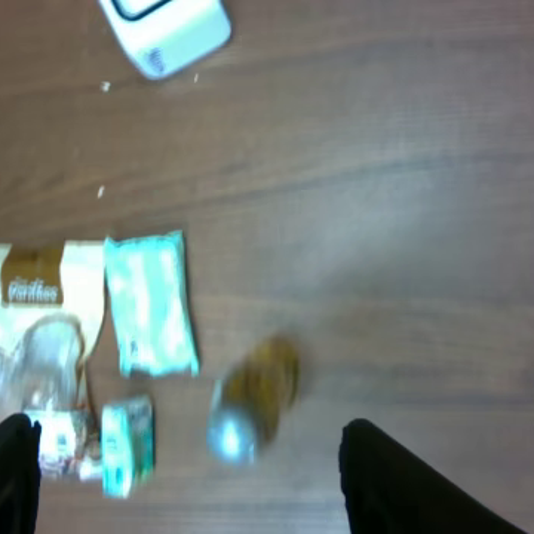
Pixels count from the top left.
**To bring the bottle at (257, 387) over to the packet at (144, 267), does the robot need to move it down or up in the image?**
up

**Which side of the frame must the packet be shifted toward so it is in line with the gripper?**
right

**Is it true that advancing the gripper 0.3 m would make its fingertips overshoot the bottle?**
yep

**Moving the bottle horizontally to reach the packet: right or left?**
left

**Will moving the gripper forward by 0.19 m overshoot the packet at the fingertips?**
nope

